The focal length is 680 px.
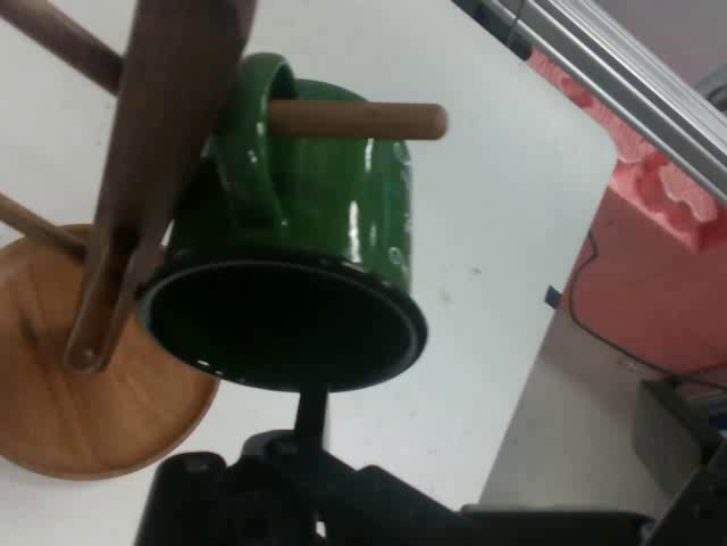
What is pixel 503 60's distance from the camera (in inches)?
25.50

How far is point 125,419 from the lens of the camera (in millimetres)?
389

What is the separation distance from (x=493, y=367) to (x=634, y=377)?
0.999 metres

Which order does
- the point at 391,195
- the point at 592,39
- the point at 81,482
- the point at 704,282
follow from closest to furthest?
the point at 391,195 → the point at 81,482 → the point at 592,39 → the point at 704,282

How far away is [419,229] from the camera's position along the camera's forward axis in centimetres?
53.9

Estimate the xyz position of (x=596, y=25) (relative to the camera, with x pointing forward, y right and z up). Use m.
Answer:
(0.839, 0.281, 0.299)

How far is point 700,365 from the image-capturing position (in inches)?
51.46

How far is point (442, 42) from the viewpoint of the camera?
24.51 inches

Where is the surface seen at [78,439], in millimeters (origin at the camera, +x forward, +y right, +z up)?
(375, -154, -91)

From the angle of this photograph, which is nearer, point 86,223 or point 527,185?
point 86,223

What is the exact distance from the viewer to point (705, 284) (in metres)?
1.123

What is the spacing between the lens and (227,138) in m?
0.174

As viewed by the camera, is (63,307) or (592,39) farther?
(592,39)

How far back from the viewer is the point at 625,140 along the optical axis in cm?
103.9

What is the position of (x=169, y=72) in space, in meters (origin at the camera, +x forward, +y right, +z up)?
(0.154, -0.043, 0.044)

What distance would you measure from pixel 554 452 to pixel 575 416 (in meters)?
0.089

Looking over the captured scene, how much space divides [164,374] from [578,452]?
3.466ft

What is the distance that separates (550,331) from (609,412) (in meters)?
0.193

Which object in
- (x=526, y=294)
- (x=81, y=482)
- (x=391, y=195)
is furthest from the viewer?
(x=526, y=294)

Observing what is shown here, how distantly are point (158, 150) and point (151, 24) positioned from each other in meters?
0.041

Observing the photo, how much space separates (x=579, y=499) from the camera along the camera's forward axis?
1.252m

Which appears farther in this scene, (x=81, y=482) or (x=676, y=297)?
(x=676, y=297)

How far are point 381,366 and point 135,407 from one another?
21.2 centimetres
